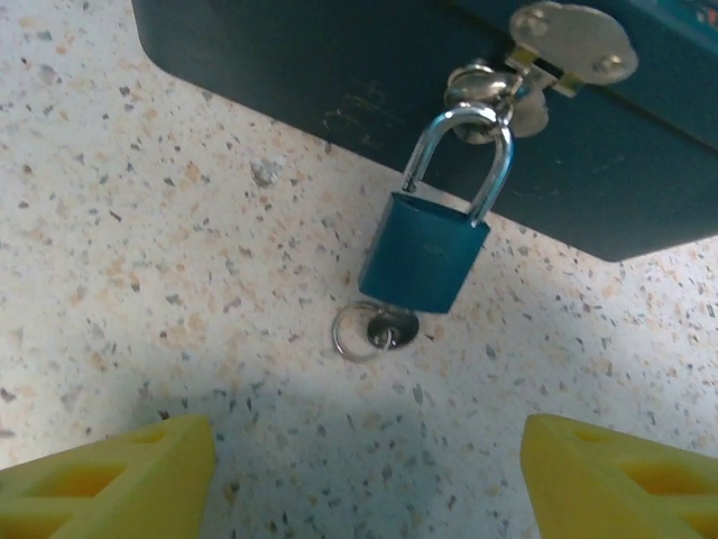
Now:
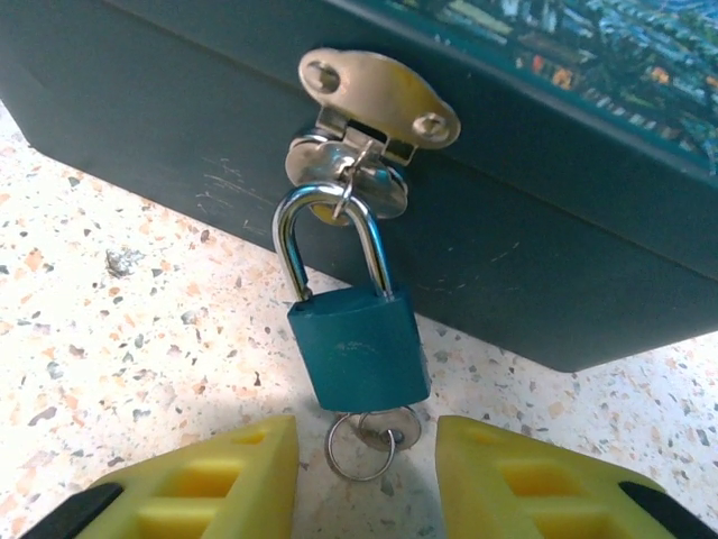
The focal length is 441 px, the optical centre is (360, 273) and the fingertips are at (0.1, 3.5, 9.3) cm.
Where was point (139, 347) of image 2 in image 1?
[293, 247]
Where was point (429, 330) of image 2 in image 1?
[513, 229]
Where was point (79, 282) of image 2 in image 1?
[233, 192]
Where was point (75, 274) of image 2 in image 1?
[229, 185]
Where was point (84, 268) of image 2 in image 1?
[235, 179]
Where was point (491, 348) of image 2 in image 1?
[560, 244]
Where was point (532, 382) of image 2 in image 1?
[590, 270]
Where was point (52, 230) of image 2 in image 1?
[200, 144]
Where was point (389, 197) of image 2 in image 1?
[530, 120]
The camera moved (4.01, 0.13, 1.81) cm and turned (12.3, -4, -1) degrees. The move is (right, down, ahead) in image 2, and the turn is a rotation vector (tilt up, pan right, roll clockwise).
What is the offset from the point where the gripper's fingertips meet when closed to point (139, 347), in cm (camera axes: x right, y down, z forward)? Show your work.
In image 1: (293, 247)
Lens distortion: small
Corrected for the turn = (293, 247) rotated by (-12.3, 4, 1) degrees = (323, 341)
Shift in x = 323 - 139 = 184 px
Pixels from centre = 323 - 360 = -37 px
Depth = (focal length · move right - pixels from centre · move ahead) / shift = (441 · 4.01 - (-37) · 1.81) / 184 = (1768.41 - (-66.97)) / 184 = 1835.38 / 184 = 10.0 cm
Right of the camera = (x - centre x) · depth / focal length = (139 - 360) · 10.0 / 441 = -5.0 cm
Down from the camera = (y - centre y) · depth / focal length = (347 - 273) · 10.0 / 441 = 1.7 cm
Offset = (right, down, depth) - fingertips = (-5.0, 1.7, 10.0) - (0.1, 3.5, 9.3) = (-5.1, -1.8, 0.7) cm
Between the fingers? no
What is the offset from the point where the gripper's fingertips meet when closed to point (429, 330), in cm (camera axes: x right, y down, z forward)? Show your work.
In image 1: (513, 229)
Lens distortion: small
Corrected for the turn = (513, 229) rotated by (-12.3, 4, 1) degrees = (549, 327)
Shift in x = 549 - 429 = 120 px
Pixels from centre = 549 - 360 = 189 px
Depth = (focal length · move right - pixels from centre · move ahead) / shift = (441 · 4.01 - 189 · 1.81) / 120 = (1768.41 - 342.09) / 120 = 1426.32 / 120 = 11.9 cm
Right of the camera = (x - centre x) · depth / focal length = (429 - 360) · 11.9 / 441 = 1.9 cm
Down from the camera = (y - centre y) · depth / focal length = (330 - 273) · 11.9 / 441 = 1.5 cm
Offset = (right, down, depth) - fingertips = (1.9, 1.5, 11.9) - (0.1, 3.5, 9.3) = (1.8, -2.0, 2.6) cm
Between the fingers? no
